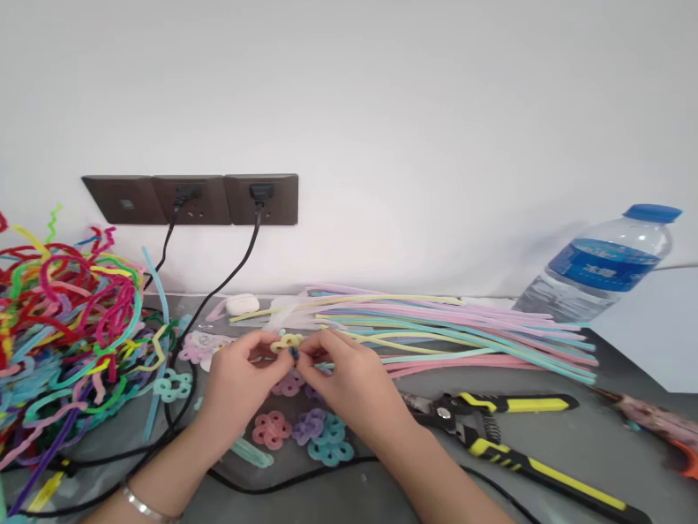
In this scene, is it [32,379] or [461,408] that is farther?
[461,408]

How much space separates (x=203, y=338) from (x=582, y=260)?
0.46 metres

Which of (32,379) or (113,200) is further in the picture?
(113,200)

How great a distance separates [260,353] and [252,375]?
0.184ft

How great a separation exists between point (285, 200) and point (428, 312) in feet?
0.88

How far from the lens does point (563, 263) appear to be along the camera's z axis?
394 millimetres

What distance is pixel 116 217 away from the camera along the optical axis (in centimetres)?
28.6

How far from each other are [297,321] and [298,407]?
5.28 inches

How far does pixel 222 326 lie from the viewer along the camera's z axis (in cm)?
36.3

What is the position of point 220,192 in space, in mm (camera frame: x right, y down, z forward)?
(-149, -108, 294)

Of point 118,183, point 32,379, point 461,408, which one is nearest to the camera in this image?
point 32,379

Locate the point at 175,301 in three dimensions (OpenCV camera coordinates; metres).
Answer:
(-0.254, 0.078, 0.357)

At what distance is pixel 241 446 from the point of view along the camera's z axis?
252 mm

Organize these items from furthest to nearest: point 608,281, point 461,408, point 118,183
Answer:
point 608,281
point 461,408
point 118,183

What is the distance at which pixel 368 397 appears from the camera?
0.24 meters

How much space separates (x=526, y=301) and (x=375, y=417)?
31.3 cm

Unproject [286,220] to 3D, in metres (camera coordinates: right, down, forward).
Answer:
(-0.080, -0.069, 0.336)

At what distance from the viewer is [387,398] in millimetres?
251

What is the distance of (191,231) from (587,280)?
18.76 inches

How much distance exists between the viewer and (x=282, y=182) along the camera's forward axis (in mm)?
298

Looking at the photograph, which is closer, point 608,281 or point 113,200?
point 113,200

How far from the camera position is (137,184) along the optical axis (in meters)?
0.26

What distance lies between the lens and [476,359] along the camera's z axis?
1.222ft
